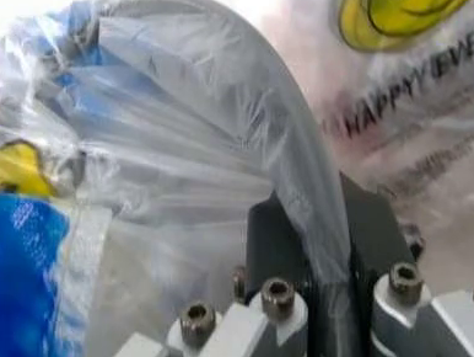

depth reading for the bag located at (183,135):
15.0 centimeters
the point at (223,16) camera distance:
12.7 centimeters
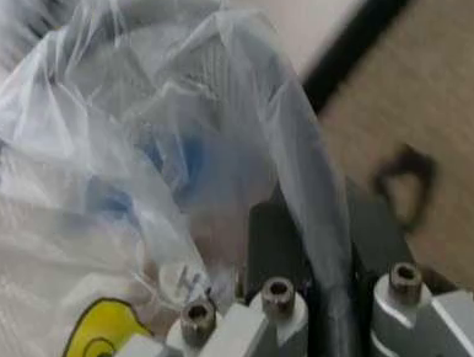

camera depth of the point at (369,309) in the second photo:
9.4 centimeters
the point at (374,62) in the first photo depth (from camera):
34.4 centimeters
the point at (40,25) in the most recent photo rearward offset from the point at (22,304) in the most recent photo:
10.0 centimeters
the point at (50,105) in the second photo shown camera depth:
17.9 centimeters
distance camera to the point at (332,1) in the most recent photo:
40.3 centimeters
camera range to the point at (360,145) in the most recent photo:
43.1 centimeters
